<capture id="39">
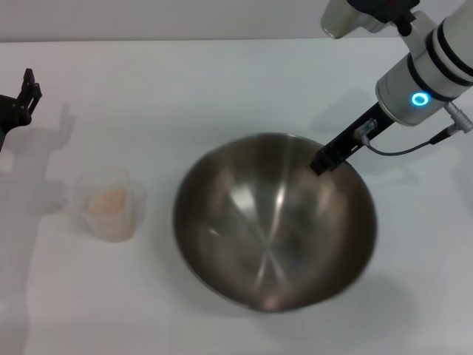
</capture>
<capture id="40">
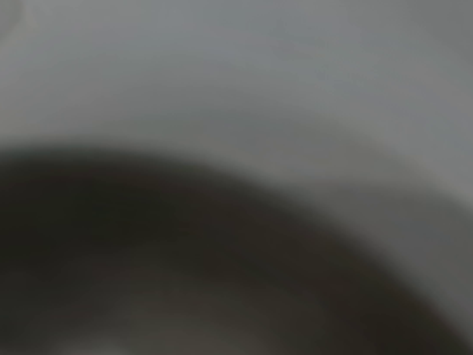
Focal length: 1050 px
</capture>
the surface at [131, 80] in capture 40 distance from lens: 0.315 m.
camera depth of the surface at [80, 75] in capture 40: 0.320 m.
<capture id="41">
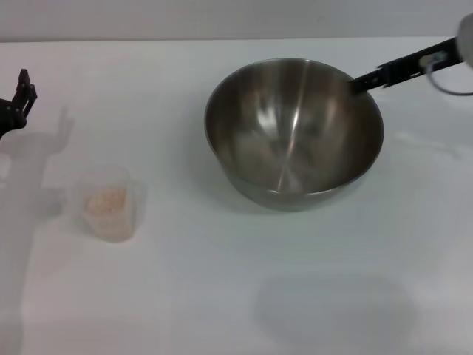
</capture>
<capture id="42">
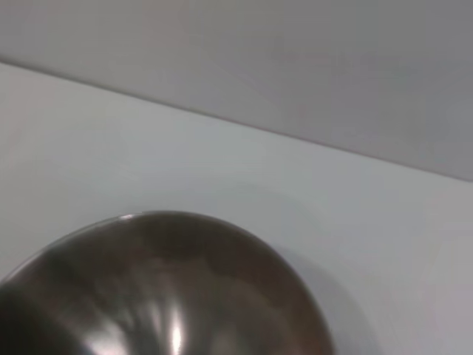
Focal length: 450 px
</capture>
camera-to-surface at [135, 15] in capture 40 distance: 0.319 m.
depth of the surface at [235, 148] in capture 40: 0.302 m.
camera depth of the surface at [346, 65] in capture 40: 0.297 m.
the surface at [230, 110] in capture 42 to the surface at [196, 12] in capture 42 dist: 0.103 m.
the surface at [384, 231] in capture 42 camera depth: 0.355 m.
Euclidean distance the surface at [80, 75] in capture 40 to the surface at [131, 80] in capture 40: 0.016 m.
